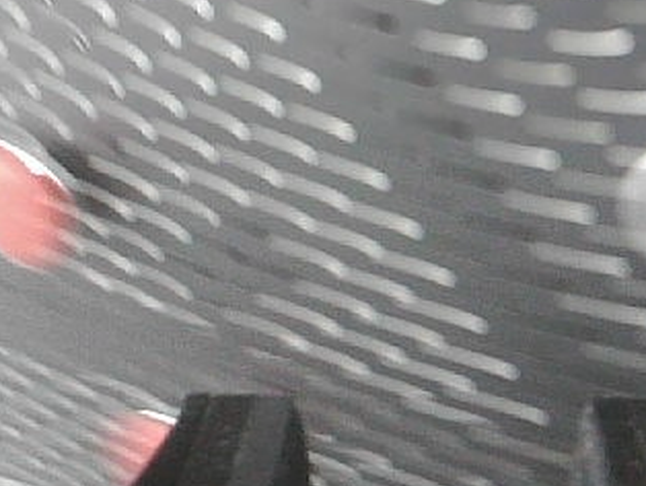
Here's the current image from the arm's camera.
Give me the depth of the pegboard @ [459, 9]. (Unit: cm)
approx. 23.5cm

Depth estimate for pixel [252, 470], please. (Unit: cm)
approx. 9.5cm

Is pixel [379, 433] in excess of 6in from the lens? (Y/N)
Y

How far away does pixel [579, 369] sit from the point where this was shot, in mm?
approx. 288mm

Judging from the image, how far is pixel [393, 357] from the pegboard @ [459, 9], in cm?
approx. 12.9cm

